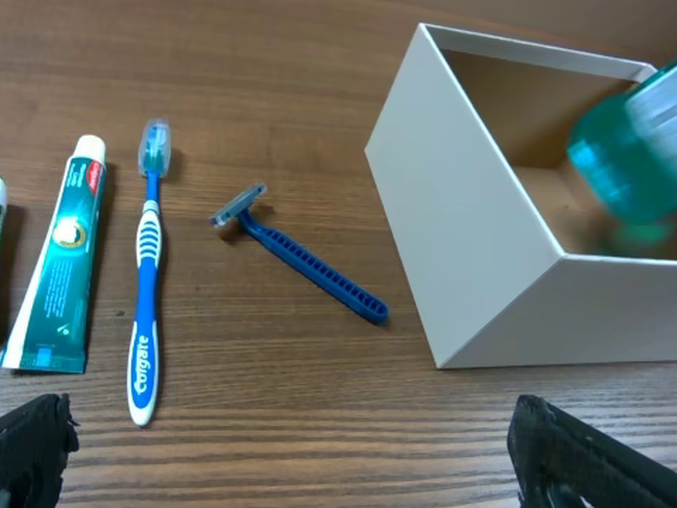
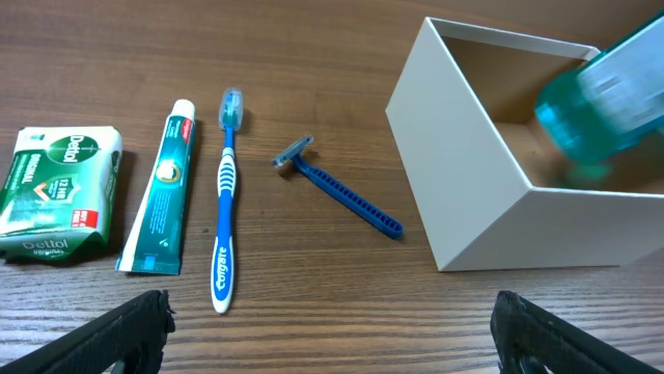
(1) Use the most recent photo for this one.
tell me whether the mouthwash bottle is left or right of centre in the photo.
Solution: Right
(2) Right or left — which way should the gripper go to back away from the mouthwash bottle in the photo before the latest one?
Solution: Left
